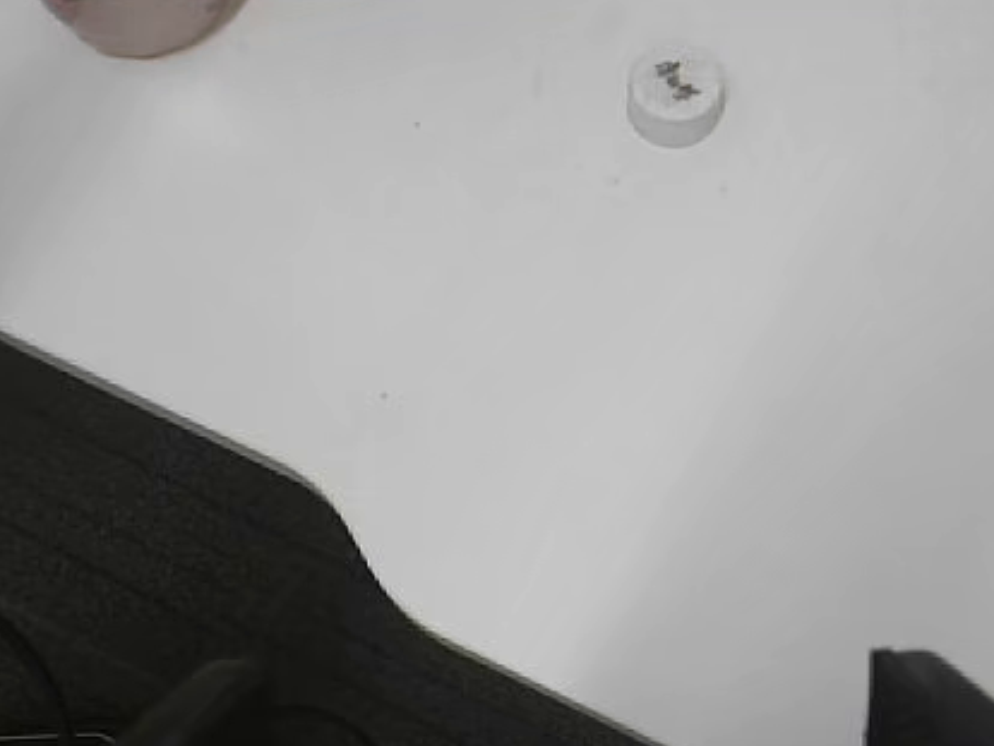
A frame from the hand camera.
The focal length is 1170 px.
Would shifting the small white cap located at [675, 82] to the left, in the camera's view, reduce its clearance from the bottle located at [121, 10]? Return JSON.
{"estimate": "yes"}
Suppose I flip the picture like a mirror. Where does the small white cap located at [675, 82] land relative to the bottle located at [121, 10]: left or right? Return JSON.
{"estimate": "left"}
